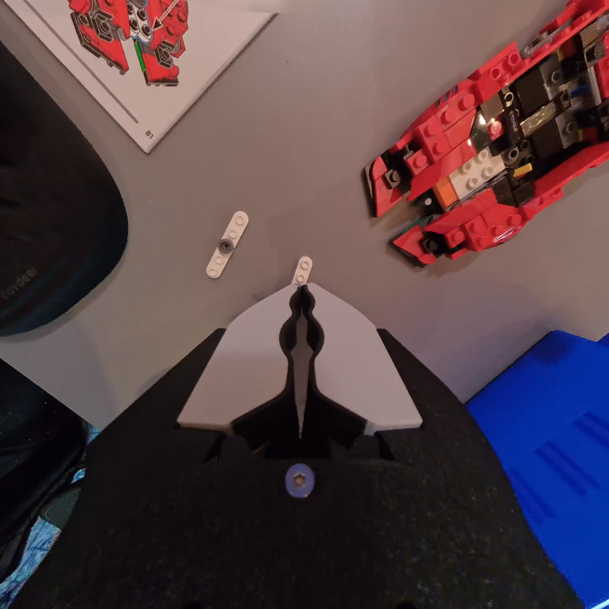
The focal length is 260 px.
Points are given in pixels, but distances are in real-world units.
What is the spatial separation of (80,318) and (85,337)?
0.012 metres

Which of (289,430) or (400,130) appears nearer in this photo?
(400,130)

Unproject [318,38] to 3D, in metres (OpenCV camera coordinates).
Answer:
(0.006, -0.117, 0.112)

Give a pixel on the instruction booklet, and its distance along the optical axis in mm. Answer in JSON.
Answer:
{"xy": [138, 59], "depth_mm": 110}

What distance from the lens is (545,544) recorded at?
0.111 meters

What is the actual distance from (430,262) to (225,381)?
0.124 m

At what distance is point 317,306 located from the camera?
0.107 metres

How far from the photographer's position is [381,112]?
4.86 inches

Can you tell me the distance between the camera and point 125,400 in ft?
0.556

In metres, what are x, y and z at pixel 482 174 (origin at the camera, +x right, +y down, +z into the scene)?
(0.085, -0.062, 0.122)

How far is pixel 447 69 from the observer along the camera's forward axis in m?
0.119

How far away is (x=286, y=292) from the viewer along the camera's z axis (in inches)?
4.59

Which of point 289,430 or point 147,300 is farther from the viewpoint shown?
point 289,430

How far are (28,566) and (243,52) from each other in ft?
6.771

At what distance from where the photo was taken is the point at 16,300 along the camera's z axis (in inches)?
4.91

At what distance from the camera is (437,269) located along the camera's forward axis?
0.153 m

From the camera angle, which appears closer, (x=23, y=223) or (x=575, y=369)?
(x=23, y=223)

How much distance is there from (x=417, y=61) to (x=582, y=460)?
20.0 centimetres
